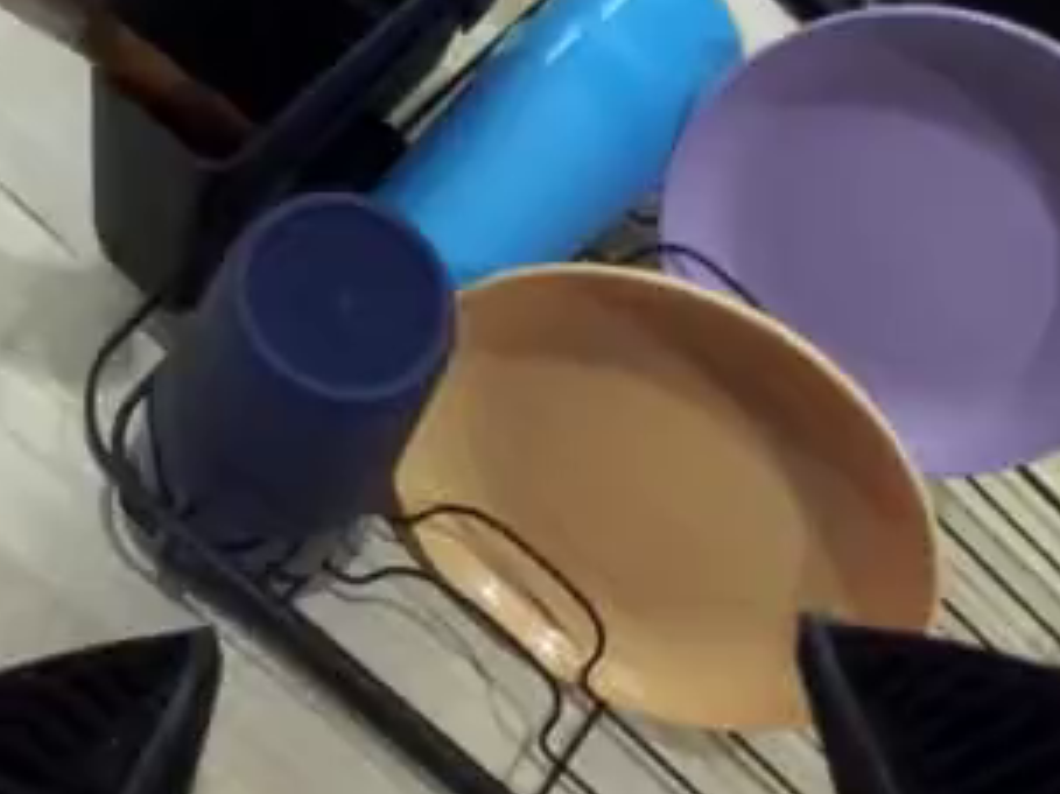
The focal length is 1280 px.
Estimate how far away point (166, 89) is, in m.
0.328
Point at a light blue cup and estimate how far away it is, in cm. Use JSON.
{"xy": [540, 155], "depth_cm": 41.1}
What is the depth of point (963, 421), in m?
0.477
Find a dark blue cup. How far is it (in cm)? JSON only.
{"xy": [302, 369], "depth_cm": 28.1}
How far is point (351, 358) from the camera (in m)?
0.287
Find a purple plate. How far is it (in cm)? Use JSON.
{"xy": [921, 183], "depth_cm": 43.3}
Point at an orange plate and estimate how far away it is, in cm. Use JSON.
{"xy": [641, 421], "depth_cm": 37.9}
